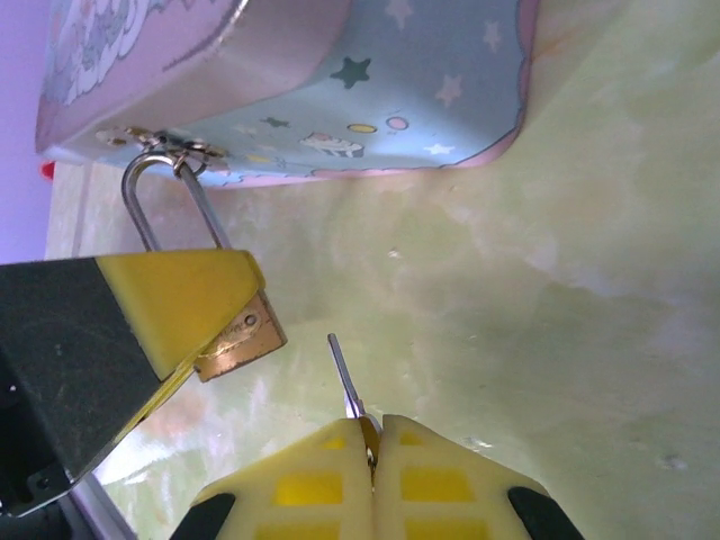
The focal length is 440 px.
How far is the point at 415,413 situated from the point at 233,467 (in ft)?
0.350

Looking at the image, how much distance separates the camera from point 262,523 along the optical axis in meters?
0.058

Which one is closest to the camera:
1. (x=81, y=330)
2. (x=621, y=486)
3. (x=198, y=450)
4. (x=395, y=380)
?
(x=621, y=486)

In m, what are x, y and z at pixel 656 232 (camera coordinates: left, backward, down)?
(-0.058, -0.085, -0.008)

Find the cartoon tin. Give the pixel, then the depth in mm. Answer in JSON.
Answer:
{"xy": [371, 79], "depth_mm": 72}

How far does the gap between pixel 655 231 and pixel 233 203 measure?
17.4 centimetres

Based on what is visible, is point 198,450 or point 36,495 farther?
point 198,450

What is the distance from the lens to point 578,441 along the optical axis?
9.2 centimetres

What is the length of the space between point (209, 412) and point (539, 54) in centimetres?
19.6

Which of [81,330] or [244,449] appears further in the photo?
[244,449]

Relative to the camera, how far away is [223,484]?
67 mm

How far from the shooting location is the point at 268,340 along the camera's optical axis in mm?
137

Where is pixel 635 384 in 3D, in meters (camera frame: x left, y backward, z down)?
(-0.054, -0.086, 0.022)

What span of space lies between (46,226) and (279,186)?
59.9 centimetres

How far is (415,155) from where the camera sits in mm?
112

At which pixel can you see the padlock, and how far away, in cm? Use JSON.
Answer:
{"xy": [241, 335], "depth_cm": 13.6}

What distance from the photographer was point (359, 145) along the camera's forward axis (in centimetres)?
10.7

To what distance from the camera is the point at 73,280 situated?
107 mm

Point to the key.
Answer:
(344, 377)

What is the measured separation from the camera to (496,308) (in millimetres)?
108
